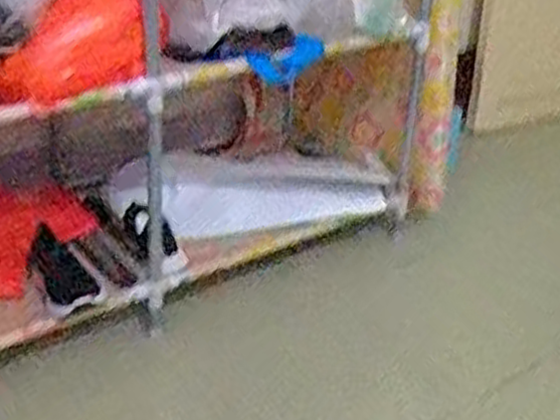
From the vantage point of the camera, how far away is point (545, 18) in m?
2.217

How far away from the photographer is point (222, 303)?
1.532m

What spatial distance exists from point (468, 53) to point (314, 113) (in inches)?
25.64

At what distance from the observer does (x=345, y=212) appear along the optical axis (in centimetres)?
167.7

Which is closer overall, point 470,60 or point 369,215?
point 369,215

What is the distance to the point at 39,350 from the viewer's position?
1360mm

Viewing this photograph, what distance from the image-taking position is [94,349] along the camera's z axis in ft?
4.651

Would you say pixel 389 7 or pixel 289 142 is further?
pixel 289 142

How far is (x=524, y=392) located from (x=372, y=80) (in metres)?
0.746

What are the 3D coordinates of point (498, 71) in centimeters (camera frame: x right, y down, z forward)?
(63.2, -40.0, 228.7)

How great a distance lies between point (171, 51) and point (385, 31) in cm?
47.2

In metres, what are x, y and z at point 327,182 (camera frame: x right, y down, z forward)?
(0.103, -0.060, 1.731)

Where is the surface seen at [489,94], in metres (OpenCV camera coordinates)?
(0.613, -0.338, 2.317)

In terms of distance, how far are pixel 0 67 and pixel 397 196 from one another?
2.922 ft

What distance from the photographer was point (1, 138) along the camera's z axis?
135.7 centimetres

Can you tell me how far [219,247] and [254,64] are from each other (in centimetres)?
37.0

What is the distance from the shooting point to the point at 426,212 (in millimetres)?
1798

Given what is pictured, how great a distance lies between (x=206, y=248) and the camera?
61.01 inches

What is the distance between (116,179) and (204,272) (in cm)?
25.9

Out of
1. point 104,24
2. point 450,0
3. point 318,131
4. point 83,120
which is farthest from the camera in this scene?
point 318,131

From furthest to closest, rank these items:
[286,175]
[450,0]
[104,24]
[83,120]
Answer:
[286,175] → [450,0] → [83,120] → [104,24]

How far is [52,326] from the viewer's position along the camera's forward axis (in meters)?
1.335

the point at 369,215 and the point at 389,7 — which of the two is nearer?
the point at 389,7
